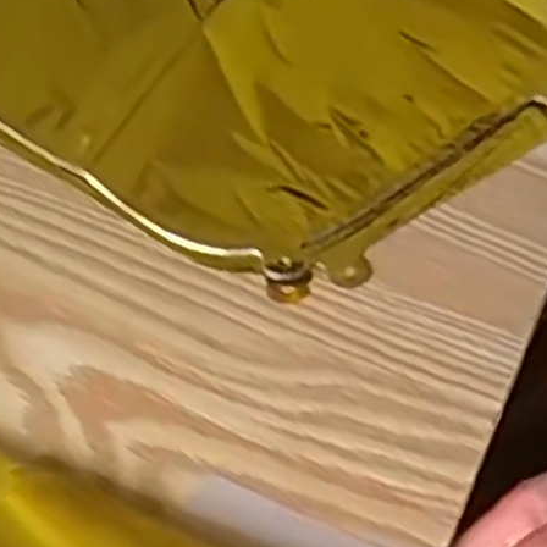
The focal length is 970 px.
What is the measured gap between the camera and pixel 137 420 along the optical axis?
335 mm

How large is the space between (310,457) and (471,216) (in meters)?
0.129

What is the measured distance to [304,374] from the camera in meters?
0.353

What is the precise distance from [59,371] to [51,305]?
28 mm

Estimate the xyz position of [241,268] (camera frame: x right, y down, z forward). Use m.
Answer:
(-0.013, -0.002, 0.377)

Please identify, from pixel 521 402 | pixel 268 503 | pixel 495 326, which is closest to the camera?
pixel 268 503

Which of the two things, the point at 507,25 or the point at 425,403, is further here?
the point at 507,25

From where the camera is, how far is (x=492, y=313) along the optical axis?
1.232 feet

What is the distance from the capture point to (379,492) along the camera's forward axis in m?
0.328

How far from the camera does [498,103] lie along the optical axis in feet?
1.429

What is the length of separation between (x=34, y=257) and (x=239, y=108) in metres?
0.111

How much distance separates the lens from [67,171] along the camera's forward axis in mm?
394

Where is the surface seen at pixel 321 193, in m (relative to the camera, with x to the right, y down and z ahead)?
(0.019, -0.032, 0.399)

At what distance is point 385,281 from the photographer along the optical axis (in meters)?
0.380

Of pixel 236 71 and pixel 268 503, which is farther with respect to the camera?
pixel 236 71

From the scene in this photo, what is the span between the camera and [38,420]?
1.087ft

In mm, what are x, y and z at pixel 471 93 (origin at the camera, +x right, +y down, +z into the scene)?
(85, -77, 438)

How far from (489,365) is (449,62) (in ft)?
0.496

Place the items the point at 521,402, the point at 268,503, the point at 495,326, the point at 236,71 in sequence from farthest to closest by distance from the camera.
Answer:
the point at 521,402
the point at 236,71
the point at 495,326
the point at 268,503

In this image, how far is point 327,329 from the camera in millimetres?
364

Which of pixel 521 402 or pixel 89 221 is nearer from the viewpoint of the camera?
pixel 89 221

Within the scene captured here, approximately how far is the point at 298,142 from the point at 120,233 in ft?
0.280

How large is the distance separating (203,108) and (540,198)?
0.144 m
